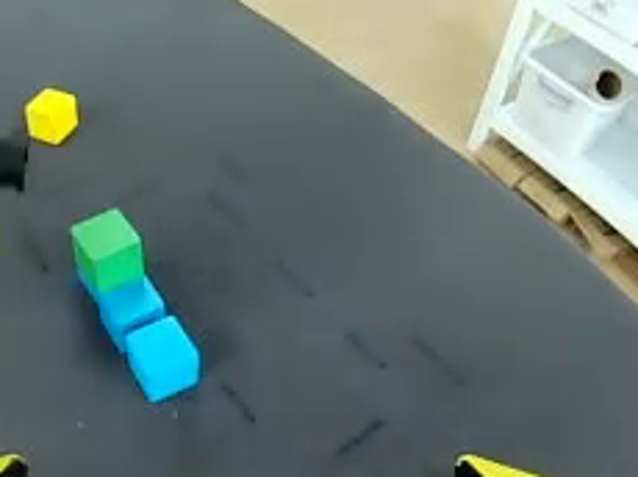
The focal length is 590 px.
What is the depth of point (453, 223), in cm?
43.1
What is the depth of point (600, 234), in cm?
147.4
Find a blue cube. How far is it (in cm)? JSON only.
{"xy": [162, 350], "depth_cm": 30.2}
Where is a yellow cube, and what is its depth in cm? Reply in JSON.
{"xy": [51, 115], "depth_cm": 43.3}
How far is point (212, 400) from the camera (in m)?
0.319
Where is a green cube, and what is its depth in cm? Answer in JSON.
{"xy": [106, 245], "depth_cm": 30.8}
